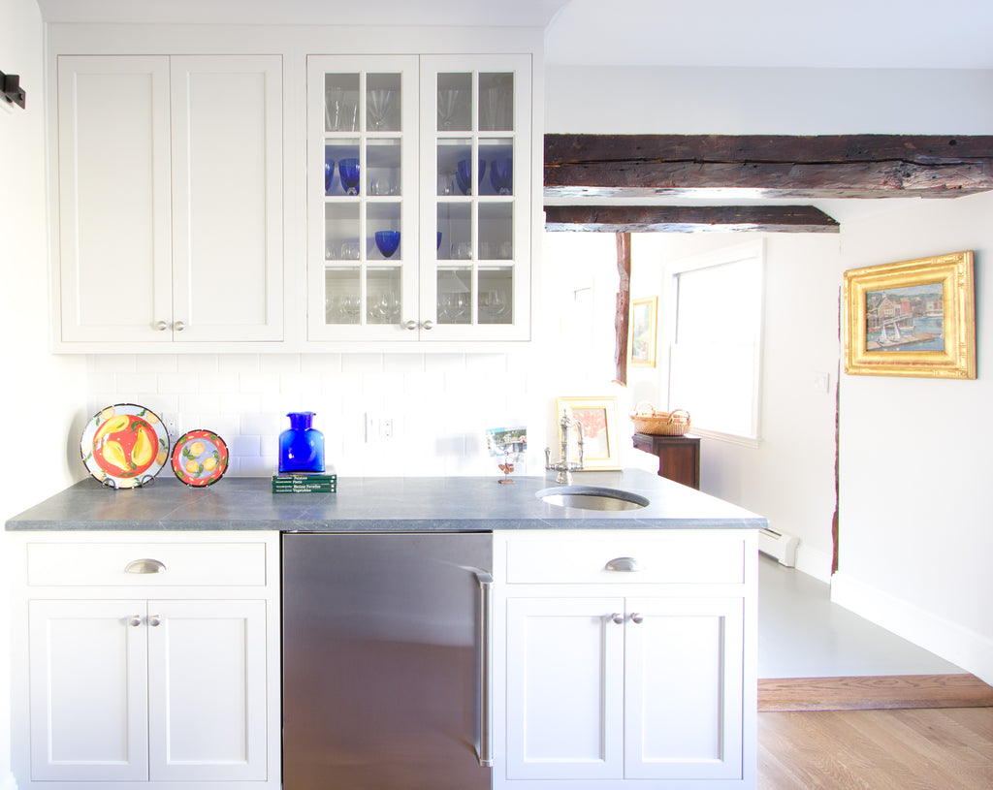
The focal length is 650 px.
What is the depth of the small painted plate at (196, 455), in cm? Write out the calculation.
Edges: (171, 458), (228, 458)
Real size ≈ 20.3 cm
Size in the image = 228 - 171 = 57 px
Depth = focal length · real size / size in the image = 650 · 20.3 / 57 = 231.5 cm
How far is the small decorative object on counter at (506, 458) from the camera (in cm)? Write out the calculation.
Edges: (506, 427), (506, 483)
Real size ≈ 20.8 cm
Size in the image = 483 - 427 = 56 px
Depth = focal length · real size / size in the image = 650 · 20.8 / 56 = 241.4 cm
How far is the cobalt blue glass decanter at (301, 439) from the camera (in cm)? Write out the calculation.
Edges: (301, 411), (301, 472)
Real size ≈ 21.6 cm
Size in the image = 472 - 411 = 61 px
Depth = focal length · real size / size in the image = 650 · 21.6 / 61 = 230.2 cm
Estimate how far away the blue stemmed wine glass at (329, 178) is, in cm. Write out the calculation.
Edges: (329, 158), (327, 194)
Real size ≈ 11.8 cm
Size in the image = √((329 - 327)² + (194 - 158)²) = 36 px
Depth = focal length · real size / size in the image = 650 · 11.8 / 36 = 213.1 cm
